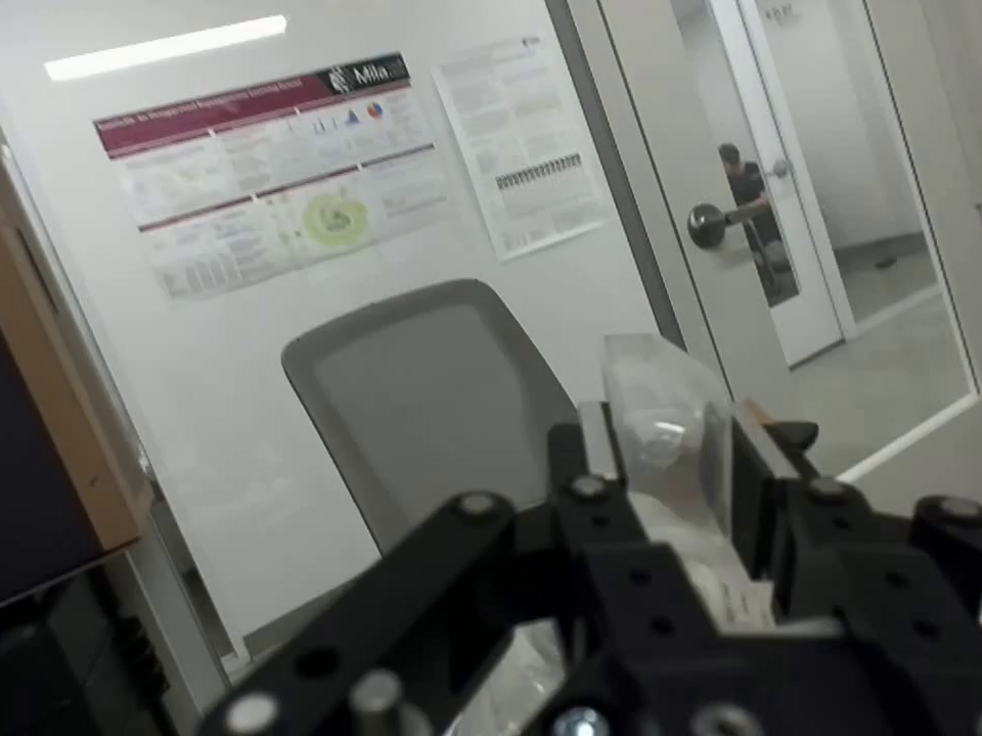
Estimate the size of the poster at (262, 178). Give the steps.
Physical size ≈ 77.8 cm
Edges: (132, 214), (429, 134)
Size in pixels = √((429 − 132)² + (214 − 134)²) = 308 px
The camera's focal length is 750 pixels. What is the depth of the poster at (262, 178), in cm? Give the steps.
Distance = focal length × physical size / size in pixels = 750 × 77.8 / 308 = 189.4 cm
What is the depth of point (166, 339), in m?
1.877
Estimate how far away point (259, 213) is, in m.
1.927
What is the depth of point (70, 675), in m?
0.734
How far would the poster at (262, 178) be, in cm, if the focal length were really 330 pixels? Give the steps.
Distance = focal length × physical size / size in pixels = 330 × 77.8 / 308 = 83.4 cm
